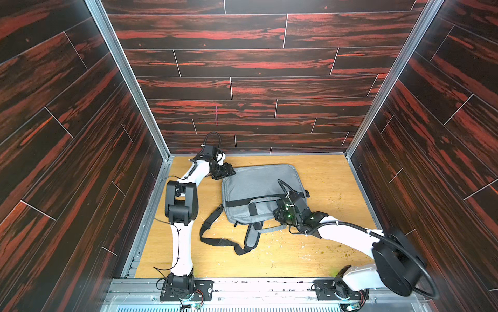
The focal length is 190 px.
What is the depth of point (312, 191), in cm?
105.6
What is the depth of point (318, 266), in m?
0.816
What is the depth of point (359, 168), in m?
1.156
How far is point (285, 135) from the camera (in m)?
1.135
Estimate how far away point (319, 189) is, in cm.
106.8
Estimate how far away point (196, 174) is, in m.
0.679
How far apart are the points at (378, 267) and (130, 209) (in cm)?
97.3
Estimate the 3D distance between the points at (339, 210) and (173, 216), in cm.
79.5
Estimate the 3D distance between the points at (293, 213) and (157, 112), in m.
0.868
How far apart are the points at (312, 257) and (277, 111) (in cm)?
72.3
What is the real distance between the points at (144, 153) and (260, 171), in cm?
63.7
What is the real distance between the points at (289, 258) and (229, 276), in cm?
26.8
